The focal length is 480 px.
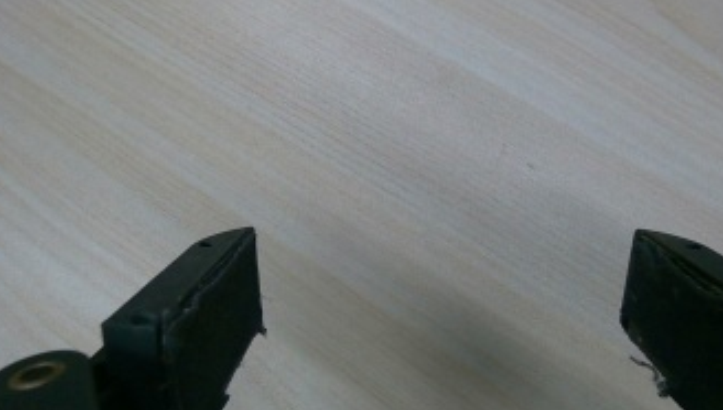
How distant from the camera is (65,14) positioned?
0.184m

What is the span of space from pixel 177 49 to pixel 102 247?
7.2 centimetres

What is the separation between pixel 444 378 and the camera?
138 mm

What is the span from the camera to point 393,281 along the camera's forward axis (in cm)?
14.7

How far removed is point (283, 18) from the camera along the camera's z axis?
0.174 m

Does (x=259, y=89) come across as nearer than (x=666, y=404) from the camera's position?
No

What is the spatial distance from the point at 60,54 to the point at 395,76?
11.9cm

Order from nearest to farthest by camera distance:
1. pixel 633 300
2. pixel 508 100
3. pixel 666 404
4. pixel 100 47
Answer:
pixel 633 300
pixel 666 404
pixel 508 100
pixel 100 47

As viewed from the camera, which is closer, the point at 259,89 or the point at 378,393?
the point at 378,393

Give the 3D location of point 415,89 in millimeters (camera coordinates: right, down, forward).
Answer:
(18, -39, 162)

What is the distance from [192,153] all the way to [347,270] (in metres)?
0.065

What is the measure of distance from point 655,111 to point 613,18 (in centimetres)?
3.6

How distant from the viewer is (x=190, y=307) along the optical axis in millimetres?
72

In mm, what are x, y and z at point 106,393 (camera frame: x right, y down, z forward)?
(-35, 26, 68)

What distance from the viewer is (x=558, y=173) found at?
0.149m

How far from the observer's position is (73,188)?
16.7cm

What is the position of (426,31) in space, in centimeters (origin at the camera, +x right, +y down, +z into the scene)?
(2.3, -6.0, 16.6)

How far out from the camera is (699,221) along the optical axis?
0.462 ft

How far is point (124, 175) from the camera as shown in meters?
0.166

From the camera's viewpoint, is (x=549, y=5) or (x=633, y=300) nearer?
(x=633, y=300)

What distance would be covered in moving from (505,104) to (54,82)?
157mm

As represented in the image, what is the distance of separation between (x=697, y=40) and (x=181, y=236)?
18.4 cm

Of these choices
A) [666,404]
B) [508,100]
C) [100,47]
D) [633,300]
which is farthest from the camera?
[100,47]
